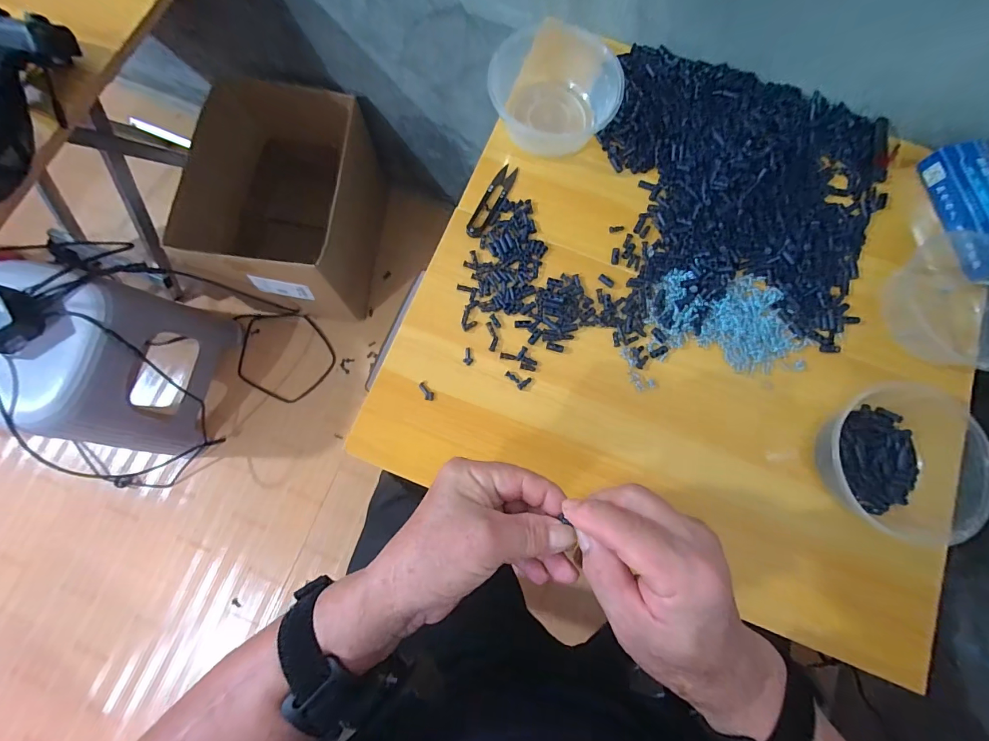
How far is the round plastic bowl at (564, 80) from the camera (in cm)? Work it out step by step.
Endpoints: (553, 18), (553, 157)
Actual size ≈ 15.4 cm
Size in the image = 157 − 18 = 139 px
Focal length ≈ 420 px
Distance = focal length × actual size ÷ size in the image = 420 × 15.4 ÷ 139 = 46.5 cm
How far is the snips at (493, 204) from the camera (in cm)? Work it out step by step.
Endpoints: (509, 167), (469, 236)
Actual size ≈ 9.1 cm
Size in the image = √((509 − 469)² + (236 − 167)²) = 80 px
Distance = focal length × actual size ÷ size in the image = 420 × 9.1 ÷ 80 = 47.8 cm
